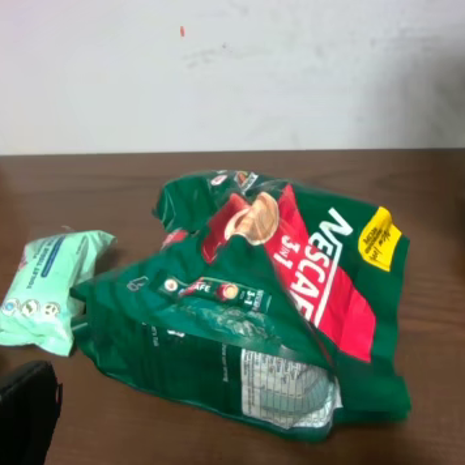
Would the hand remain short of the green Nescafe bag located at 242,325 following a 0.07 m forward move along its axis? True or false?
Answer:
true
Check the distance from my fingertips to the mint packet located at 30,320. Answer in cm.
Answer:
29.5 cm from the fingertips.
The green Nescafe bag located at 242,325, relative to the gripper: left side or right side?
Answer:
My answer: left.
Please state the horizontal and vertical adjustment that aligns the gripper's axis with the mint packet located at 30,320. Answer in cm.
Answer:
To line the gripper up with the mint packet located at 30,320 in its own frame, it should move 18.2 cm to the left and 13.0 cm down.
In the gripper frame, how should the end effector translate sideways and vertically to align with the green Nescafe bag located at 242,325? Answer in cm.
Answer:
It's 1.3 cm to the left and 7.5 cm down.
